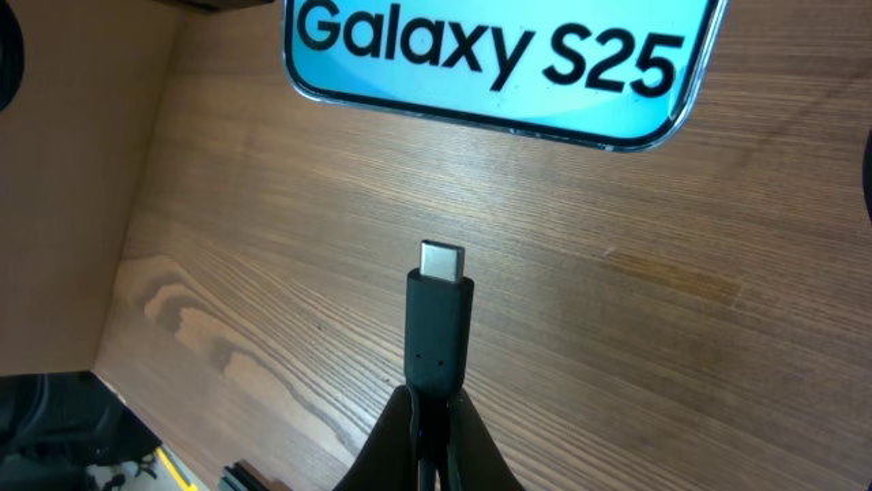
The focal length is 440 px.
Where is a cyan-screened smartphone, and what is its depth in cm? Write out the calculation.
Pixel: (567, 70)
Endpoints: (290, 75), (702, 75)
Size in pixels = 702 - 290 = 412 px
Real size ≈ 6.6 cm
Distance from the camera = focal length · real size / size in pixels = 440 · 6.6 / 412 = 7.0 cm
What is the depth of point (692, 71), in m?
0.06
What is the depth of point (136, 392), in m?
0.65
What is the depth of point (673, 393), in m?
0.31
